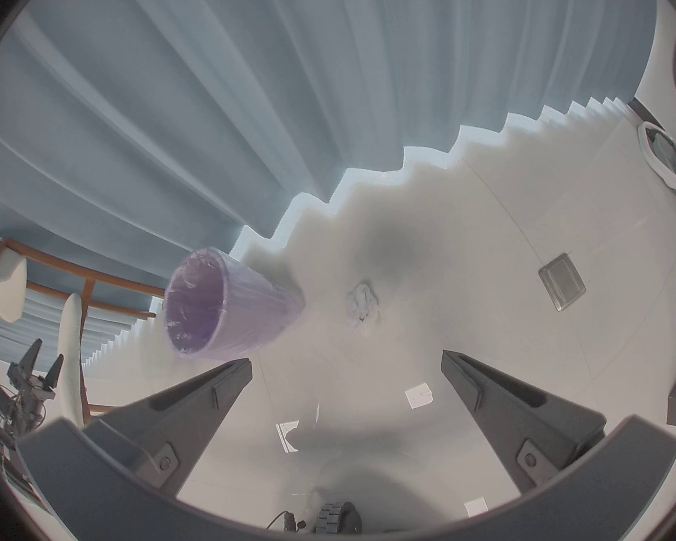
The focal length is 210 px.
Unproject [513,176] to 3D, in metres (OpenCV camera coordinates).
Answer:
(0.520, -0.276, 0.453)

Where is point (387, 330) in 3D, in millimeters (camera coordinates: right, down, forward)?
(116, 143, 474)

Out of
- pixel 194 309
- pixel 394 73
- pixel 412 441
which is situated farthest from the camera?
pixel 194 309

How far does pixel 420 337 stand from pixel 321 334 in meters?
0.246

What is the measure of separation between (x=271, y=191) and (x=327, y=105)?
27.7 cm

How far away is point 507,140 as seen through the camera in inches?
19.02

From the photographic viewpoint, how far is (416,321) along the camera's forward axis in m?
0.456

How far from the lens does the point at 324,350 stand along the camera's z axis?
20.03 inches

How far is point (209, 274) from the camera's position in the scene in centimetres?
46.6

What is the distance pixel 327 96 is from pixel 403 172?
0.321 meters

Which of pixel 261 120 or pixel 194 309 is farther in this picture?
pixel 194 309

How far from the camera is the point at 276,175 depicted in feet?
1.763

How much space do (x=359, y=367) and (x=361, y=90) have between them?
2.011ft

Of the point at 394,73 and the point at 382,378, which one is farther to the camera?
the point at 382,378

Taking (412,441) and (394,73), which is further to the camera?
(412,441)

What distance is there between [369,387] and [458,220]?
476 mm

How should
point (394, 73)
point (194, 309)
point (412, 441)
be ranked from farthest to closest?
point (194, 309) > point (412, 441) > point (394, 73)

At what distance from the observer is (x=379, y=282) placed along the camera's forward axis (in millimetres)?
511

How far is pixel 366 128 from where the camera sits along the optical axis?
0.431 meters

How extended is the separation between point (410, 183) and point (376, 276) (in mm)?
297

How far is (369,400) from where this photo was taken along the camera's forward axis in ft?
1.440

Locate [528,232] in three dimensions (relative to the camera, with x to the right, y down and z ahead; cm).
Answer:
(49.8, -9.4, 40.7)

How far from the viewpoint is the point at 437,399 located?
39.0 cm
